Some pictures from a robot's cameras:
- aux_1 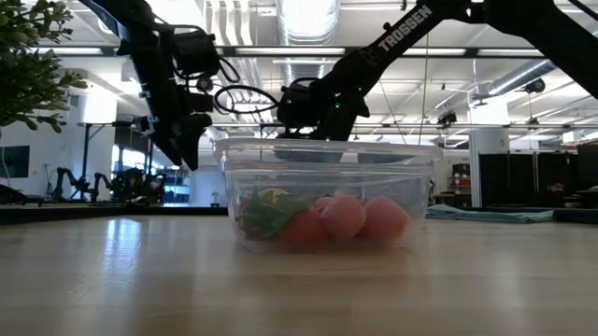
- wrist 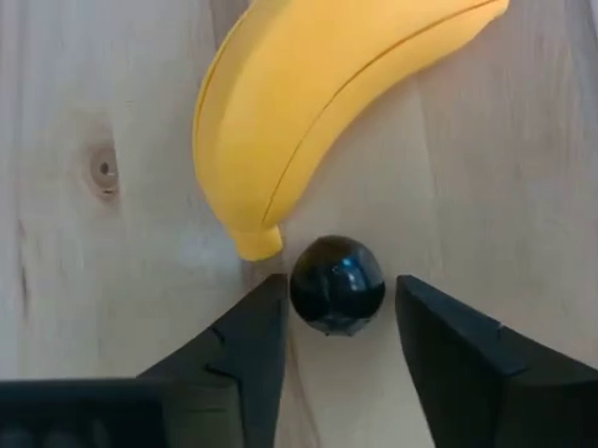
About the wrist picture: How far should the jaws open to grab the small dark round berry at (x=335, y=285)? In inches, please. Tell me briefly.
0.9 inches

